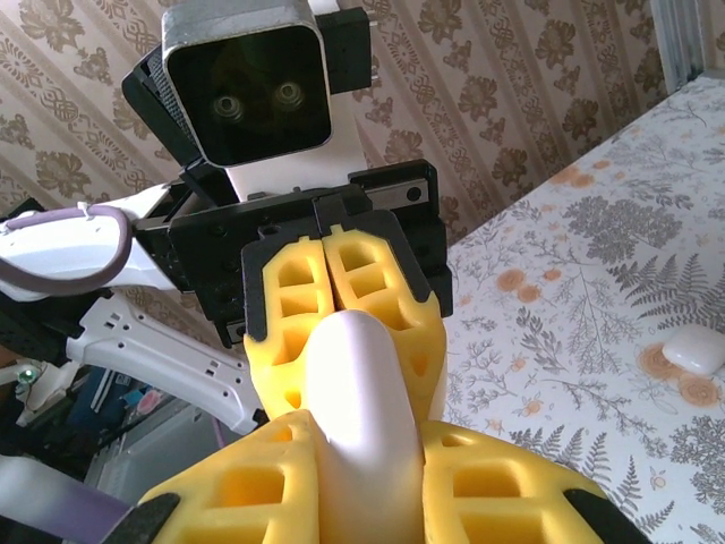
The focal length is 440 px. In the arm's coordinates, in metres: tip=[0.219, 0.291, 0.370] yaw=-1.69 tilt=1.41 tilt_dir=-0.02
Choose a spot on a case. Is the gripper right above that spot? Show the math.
Case: pixel (363, 398)
Going straight down, the gripper lands at: (371, 440)
Offset right in the image: about 0.004 m
Offset up in the image: about 0.001 m
Image right, in the arm's axes = (cos(yaw), sin(yaw)) = (cos(-1.69), sin(-1.69)) = (-0.119, -0.993)
Image up, in the arm's axes = (-sin(yaw), cos(yaw)) = (0.993, -0.119)
Move = offset right * image right + offset up * image up = 0.004 * (-0.119, -0.993) + 0.001 * (0.993, -0.119) = (0.001, -0.004) m
Target = tip + move = (0.219, 0.291) + (0.001, -0.004) = (0.220, 0.287) m
Length of the move = sqrt(0.001^2 + (-0.004)^2) = 0.004 m
Lined up (within 0.02 m)? 0.004 < 0.02, so yes
